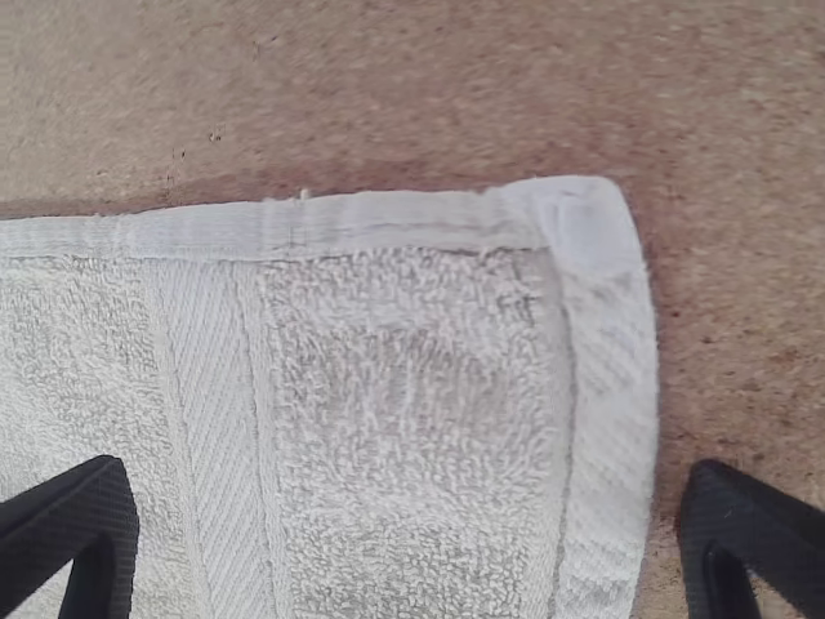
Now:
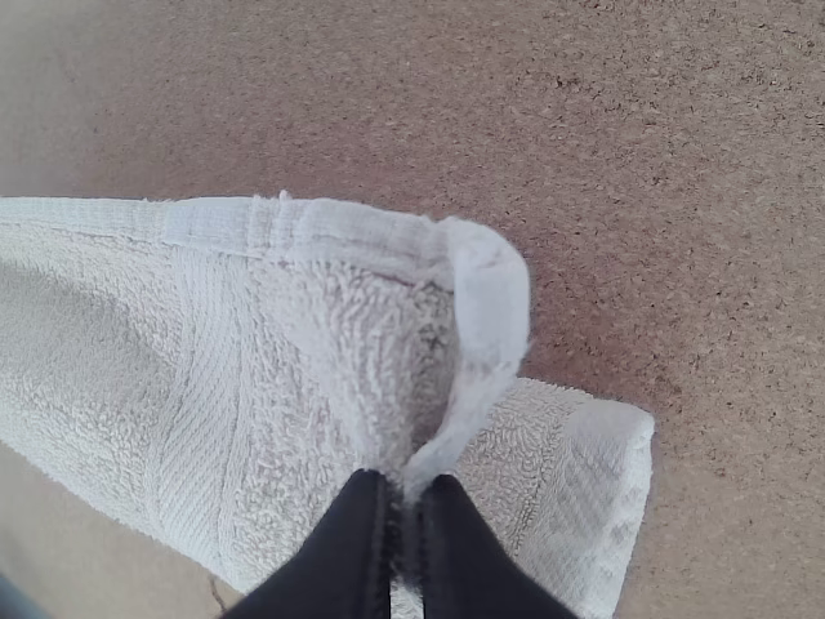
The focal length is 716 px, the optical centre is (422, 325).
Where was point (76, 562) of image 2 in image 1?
out of view
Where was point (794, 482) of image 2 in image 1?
out of view
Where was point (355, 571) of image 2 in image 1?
on the gripper
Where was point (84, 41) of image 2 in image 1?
out of view
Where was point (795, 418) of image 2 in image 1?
out of view
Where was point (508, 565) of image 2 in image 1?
on the gripper
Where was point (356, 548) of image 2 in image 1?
on the gripper
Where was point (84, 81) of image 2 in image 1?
out of view
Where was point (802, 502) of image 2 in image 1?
out of view
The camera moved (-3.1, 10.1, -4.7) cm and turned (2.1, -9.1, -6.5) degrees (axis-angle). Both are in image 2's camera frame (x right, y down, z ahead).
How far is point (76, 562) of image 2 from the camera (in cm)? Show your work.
Same point in image 1: out of view, so can't triangulate
Depth by eye ≈ 34.3 cm
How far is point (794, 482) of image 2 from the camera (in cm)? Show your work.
Same point in image 1: out of view, so can't triangulate
Depth by eye ≈ 15.5 cm
